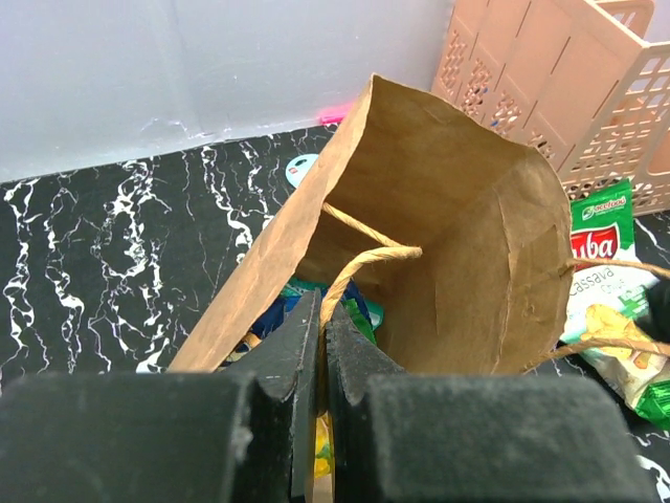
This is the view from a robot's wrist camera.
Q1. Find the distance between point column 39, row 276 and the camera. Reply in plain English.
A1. Somewhere near 50.3 cm.

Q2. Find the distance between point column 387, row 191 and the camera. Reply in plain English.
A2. Somewhere near 31.9 cm.

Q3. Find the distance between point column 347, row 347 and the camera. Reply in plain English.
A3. Somewhere near 9.5 cm.

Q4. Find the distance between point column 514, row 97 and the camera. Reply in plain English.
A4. Somewhere near 51.7 cm.

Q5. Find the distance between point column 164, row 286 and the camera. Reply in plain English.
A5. Somewhere near 50.2 cm.

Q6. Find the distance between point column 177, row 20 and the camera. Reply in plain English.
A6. Somewhere near 52.3 cm.

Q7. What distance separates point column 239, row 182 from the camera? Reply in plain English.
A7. 60.8 cm, roughly.

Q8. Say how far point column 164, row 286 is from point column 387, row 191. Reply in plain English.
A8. 32.0 cm or so.

